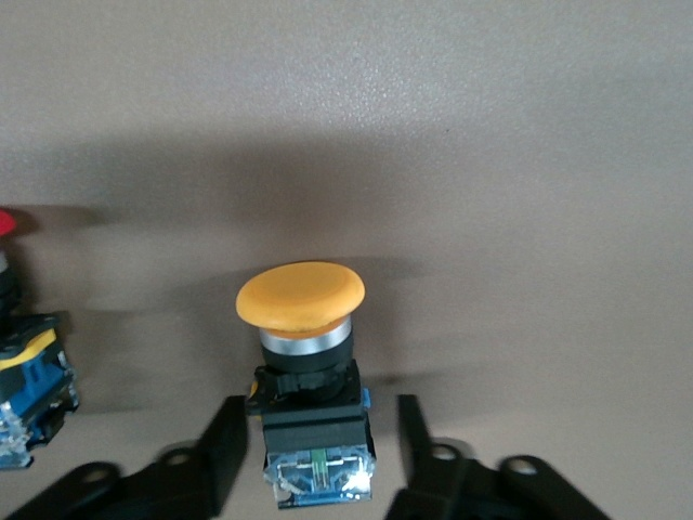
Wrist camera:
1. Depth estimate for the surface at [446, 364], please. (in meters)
0.160 meters
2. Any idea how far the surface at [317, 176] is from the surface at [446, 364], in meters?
0.085 meters
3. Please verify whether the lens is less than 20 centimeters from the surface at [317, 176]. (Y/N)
Y
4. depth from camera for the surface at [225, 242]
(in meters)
0.141 meters
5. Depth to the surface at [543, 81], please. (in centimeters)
13.2 centimeters
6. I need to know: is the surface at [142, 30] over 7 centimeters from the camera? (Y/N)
Y
